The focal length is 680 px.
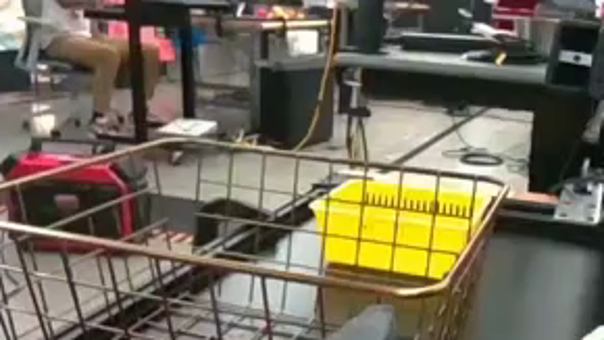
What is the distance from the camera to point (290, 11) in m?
4.823

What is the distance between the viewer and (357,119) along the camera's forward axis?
1.276m

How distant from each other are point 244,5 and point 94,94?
44.08 inches

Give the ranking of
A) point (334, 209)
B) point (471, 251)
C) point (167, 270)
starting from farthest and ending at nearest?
point (334, 209), point (167, 270), point (471, 251)

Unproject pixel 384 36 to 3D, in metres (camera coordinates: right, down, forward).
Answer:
(0.149, -0.235, 1.209)

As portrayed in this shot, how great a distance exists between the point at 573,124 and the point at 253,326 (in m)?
0.688

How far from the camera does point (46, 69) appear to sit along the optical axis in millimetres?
5082

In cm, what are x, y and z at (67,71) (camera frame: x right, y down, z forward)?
(-153.4, -64.9, 504.8)

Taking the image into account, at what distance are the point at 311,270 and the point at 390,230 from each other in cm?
8.2

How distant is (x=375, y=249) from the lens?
62.5cm

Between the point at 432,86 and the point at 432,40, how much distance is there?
0.211 meters

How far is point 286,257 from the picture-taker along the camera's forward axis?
2.171ft

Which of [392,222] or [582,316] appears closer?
[582,316]

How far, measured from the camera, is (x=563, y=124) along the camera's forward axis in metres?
1.015

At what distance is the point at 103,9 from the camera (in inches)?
173.96

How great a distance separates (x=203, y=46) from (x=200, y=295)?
435.9 cm

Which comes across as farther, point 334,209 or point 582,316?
point 334,209

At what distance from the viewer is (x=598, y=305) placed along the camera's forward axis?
0.538 metres

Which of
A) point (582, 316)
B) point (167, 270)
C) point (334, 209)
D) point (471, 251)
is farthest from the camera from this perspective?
point (334, 209)

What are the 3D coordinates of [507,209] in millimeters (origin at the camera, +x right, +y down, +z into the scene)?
(247, 47, 786)

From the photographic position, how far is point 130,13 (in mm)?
4260

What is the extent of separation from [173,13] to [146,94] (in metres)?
0.547
